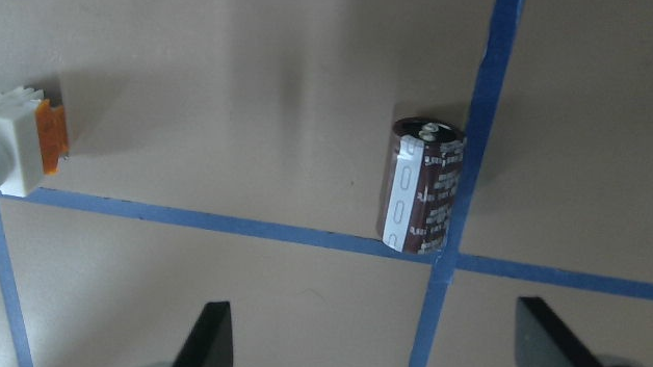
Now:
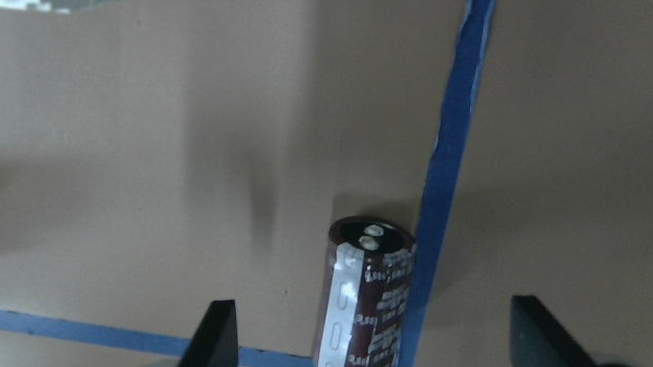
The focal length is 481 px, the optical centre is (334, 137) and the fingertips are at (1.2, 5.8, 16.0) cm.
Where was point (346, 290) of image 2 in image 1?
[408, 173]
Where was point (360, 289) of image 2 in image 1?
[421, 171]
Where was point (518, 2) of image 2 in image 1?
out of view
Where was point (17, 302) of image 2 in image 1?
[129, 192]
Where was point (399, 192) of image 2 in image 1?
[451, 97]
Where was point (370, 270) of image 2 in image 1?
[429, 156]
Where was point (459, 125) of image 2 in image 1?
[505, 36]
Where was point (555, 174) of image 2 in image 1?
[589, 82]
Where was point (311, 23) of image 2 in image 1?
out of view
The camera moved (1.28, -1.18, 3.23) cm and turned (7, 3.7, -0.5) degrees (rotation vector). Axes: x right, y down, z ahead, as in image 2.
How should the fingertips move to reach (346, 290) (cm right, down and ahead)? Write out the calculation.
Same point in image 1: (408, 173)
Lens distortion: small
With the camera's turn undone = (408, 173) rotated by (-7, -3.7, 0.5) degrees = (377, 233)
Shift in y = 233 − 290 = -57 px
Pixels from centre = 233 − 137 = 96 px
Depth = (focal length × move down − pixels from centre × move ahead) ÷ shift = (481 × (-1.18) − 96 × 3.23) ÷ (-57) = (-567.58 − 310.08) ÷ (-57) = -877.66 ÷ (-57) = 15.4 cm
Right of the camera = (x − centre x) × depth ÷ focal length = (346 − 334) × 15.4 ÷ 481 = 0.4 cm
Down from the camera = (y − centre y) × depth ÷ focal length = (290 − 137) × 15.4 ÷ 481 = 4.9 cm
Offset = (right, down, depth) − fingertips = (0.4, 4.9, 15.4) − (1.2, 5.8, 16.0) = (-0.8, -0.9, -0.6) cm
Between the fingers? maybe
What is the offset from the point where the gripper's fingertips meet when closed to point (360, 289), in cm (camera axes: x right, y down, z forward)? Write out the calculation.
Same point in image 1: (421, 171)
Lens distortion: small
With the camera's turn undone = (421, 171) rotated by (-7, -3.7, 0.5) degrees = (390, 231)
Shift in y = 231 − 289 = -58 px
Pixels from centre = 231 − 137 = 94 px
Depth = (focal length × move down − pixels from centre × move ahead) ÷ shift = (481 × (-1.18) − 94 × 3.23) ÷ (-58) = (-567.58 − 303.62) ÷ (-58) = -871.2 ÷ (-58) = 15.0 cm
Right of the camera = (x − centre x) × depth ÷ focal length = (360 − 334) × 15.0 ÷ 481 = 0.8 cm
Down from the camera = (y − centre y) × depth ÷ focal length = (289 − 137) × 15.0 ÷ 481 = 4.7 cm
Offset = (right, down, depth) − fingertips = (0.8, 4.7, 15.0) − (1.2, 5.8, 16.0) = (-0.4, -1.1, -1.0) cm
Between the fingers? maybe
